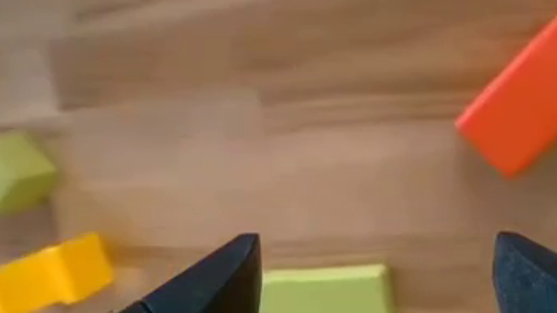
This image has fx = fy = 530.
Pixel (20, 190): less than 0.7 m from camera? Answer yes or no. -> yes
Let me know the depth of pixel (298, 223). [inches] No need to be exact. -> 10
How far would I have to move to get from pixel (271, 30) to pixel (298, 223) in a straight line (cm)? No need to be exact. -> 9
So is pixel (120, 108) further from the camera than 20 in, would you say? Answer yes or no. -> no
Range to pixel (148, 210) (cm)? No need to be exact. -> 29
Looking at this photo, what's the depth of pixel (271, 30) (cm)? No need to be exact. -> 25
